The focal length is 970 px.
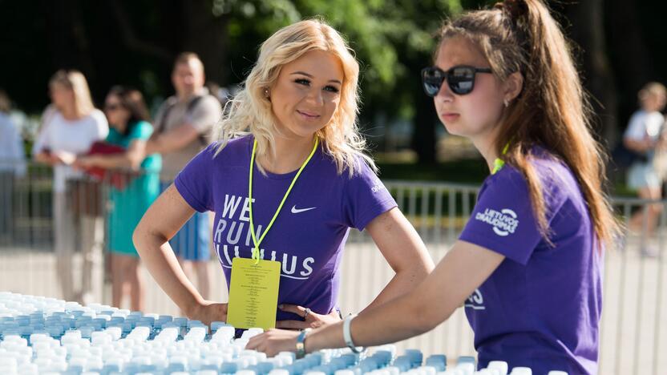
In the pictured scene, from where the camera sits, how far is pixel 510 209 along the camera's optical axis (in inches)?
88.4

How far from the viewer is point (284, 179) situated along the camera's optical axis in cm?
304

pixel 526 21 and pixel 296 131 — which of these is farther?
pixel 296 131

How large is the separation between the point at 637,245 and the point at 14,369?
10.3 metres

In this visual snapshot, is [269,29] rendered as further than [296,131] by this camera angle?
Yes

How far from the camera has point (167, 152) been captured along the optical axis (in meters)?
7.71

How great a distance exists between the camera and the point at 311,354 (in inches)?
89.7

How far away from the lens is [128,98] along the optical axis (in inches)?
308

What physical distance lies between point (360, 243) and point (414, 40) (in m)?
18.2

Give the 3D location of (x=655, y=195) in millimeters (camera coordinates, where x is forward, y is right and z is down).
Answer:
(12133, 4041, 96)

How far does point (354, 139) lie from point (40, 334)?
1.27 m

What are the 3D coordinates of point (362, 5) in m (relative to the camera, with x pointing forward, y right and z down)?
(19.61, 0.59, -3.70)

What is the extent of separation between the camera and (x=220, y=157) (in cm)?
317

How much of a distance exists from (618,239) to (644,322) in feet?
18.5

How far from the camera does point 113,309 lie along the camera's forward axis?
287 cm

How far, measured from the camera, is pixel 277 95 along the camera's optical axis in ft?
10.2

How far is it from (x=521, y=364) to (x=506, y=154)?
0.52 meters

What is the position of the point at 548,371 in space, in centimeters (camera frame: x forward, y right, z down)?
(237, 53, 45)

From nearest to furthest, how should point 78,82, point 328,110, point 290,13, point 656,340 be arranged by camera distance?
point 328,110 → point 656,340 → point 78,82 → point 290,13

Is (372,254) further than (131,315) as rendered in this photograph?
Yes

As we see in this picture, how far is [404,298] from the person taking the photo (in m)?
2.32

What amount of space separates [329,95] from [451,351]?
4.66 metres

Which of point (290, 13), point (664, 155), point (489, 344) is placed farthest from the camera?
point (290, 13)
